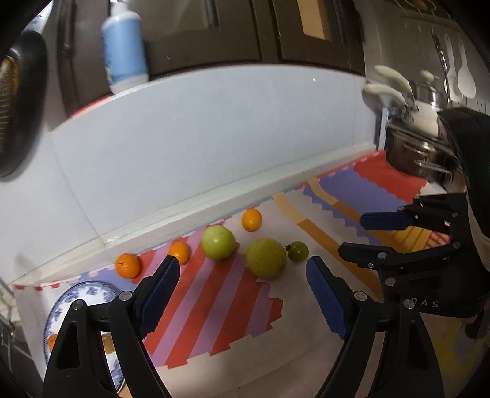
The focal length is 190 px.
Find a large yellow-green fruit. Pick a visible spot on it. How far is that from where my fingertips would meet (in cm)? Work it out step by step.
Where the fingertips would meet: at (242, 257), depth: about 13.1 cm
Large yellow-green fruit: at (266, 259), depth: about 20.9 cm
Forward = object depth - fingertip depth = 20.9 - 13.1 = 7.8 cm
Right of the fingertips: about 2.7 cm
Down from the fingertips: about 2.3 cm
Distance = sqrt(forward^2 + right^2 + down^2) = sqrt(7.8^2 + 2.7^2 + 2.3^2) = 8.6 cm
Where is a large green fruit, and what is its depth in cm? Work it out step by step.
Location: (216, 239)
Opposite edges: (209, 226), (225, 258)
Apparent span = sqrt((225 - 209)^2 + (258 - 226)^2) = 36 px
Physical span: about 4.9 cm
Depth = focal length * physical span / apparent span = 190 * 4.9 / 36 = 25.9 cm
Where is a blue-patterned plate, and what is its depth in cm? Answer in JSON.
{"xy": [96, 292], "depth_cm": 21.1}
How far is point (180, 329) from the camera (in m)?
0.182
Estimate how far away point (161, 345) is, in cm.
16.2
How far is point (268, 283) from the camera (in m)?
0.223
